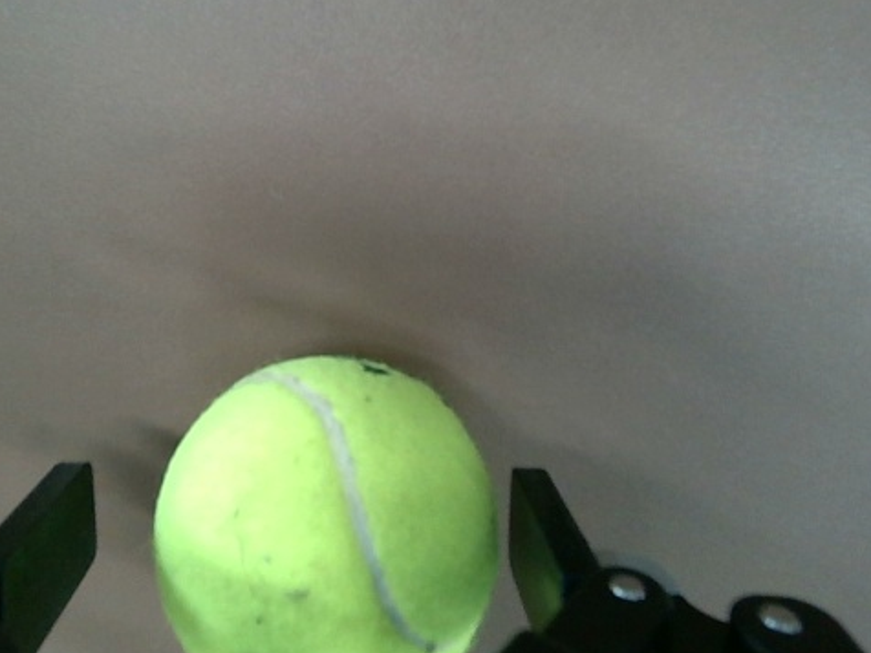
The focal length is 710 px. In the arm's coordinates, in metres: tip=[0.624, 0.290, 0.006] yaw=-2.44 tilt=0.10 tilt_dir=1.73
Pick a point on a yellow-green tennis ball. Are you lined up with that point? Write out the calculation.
Yellow-green tennis ball: pixel (324, 516)
Going straight down, the gripper lands at: (309, 483)
Error right in the picture ≈ 0.008 m
Error up in the picture ≈ 0.022 m, ignoring height (the point only appears below the landing spot because of the viewpoint)
Picture right, in the arm's axes = (cos(yaw), sin(yaw)) = (cos(-2.44), sin(-2.44)) = (-0.764, -0.645)
Picture up, in the arm's axes = (-sin(yaw), cos(yaw)) = (0.645, -0.764)
Move = error right · picture right + error up · picture up = 0.008 · (-0.764, -0.645) + 0.022 · (0.645, -0.764) = (0.008, -0.022) m
Goal = tip + move = (0.624, 0.290) + (0.008, -0.022) = (0.632, 0.268) m
Distance to move = √(0.008² + (-0.022)²) = 0.023 m
Lined up (within 0.02 m)? 0.023 ≥ 0.02, so no
